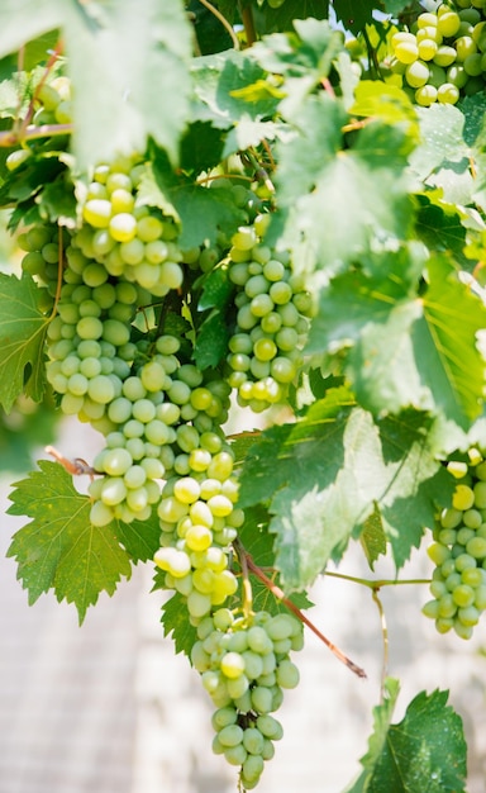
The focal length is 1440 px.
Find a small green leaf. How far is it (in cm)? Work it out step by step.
Position in the image: (63, 541)
Endpoints: (29, 475), (95, 602)
Apparent span = sqrt((95 - 29)^2 + (602 - 475)^2) = 143 px
Real span: about 9.7 cm
Distance = focal length * real span / apparent span = 1440 * 9.7 / 143 = 97.7 cm
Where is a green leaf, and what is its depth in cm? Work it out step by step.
Position in the image: (342, 484)
Endpoints: (243, 507), (436, 456)
Apparent span = sqrt((436 - 243)^2 + (507 - 456)^2) = 200 px
Real span: about 11.5 cm
Distance = focal length * real span / apparent span = 1440 * 11.5 / 200 = 82.8 cm
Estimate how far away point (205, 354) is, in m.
0.871
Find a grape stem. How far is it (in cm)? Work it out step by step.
Position in the image: (296, 609)
Endpoints: (234, 541), (362, 677)
Apparent span = sqrt((362 - 234)^2 + (677 - 541)^2) = 187 px
Real span: about 11.1 cm
Distance = focal length * real span / apparent span = 1440 * 11.1 / 187 = 85.5 cm
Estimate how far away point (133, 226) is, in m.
0.795
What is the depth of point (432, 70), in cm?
100.5
